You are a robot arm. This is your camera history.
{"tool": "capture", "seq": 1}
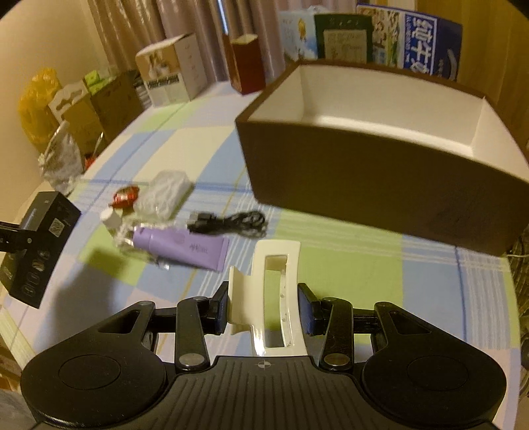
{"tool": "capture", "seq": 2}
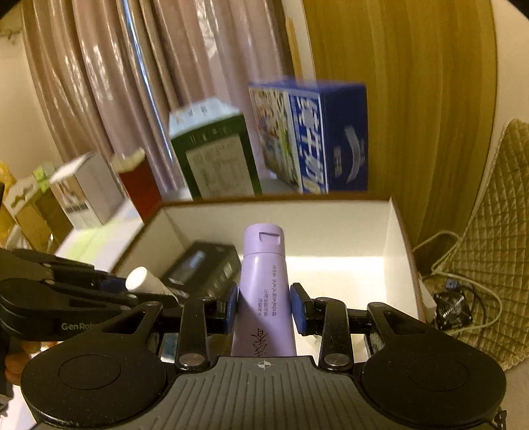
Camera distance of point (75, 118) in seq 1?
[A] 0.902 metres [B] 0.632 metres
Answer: A
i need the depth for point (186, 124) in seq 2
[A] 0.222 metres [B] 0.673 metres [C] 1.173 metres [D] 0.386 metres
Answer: D
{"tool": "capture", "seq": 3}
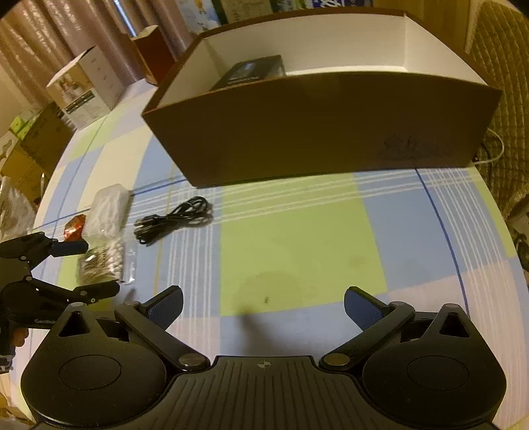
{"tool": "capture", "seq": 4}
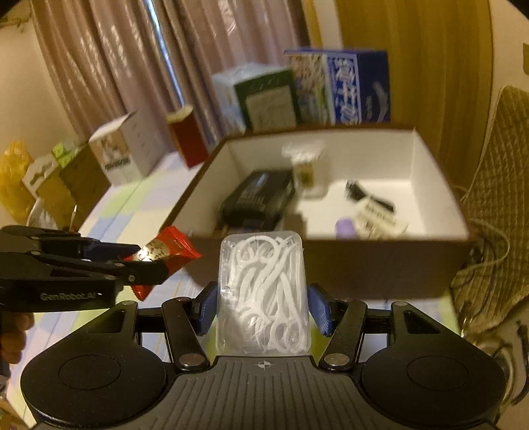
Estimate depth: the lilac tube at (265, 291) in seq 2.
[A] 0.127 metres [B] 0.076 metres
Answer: A
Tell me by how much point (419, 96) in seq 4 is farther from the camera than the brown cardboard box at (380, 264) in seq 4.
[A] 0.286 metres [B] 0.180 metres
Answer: A
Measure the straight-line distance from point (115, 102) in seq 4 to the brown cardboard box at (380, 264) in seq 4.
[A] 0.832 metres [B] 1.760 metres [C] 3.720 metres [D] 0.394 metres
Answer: B
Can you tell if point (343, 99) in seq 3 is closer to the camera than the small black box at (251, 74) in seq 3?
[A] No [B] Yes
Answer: B
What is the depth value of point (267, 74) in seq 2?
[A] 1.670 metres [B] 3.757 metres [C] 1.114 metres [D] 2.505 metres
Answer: C
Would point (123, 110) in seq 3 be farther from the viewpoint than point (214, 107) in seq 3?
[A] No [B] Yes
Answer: B
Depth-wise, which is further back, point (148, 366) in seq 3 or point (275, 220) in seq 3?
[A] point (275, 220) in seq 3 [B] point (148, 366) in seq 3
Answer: A
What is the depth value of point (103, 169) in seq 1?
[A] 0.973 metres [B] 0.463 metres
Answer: B
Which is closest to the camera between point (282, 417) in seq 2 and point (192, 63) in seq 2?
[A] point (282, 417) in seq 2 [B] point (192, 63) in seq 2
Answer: A
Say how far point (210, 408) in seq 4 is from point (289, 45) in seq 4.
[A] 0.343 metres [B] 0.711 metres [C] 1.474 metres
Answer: C
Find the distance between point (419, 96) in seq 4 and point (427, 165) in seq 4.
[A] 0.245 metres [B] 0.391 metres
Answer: B
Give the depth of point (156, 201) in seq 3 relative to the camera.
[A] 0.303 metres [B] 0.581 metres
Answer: A
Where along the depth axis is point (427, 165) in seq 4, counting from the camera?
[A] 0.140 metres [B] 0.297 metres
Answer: B
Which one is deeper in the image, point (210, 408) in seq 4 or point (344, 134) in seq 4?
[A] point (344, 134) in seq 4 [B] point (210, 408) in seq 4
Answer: A
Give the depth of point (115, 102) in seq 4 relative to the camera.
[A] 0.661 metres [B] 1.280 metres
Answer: B
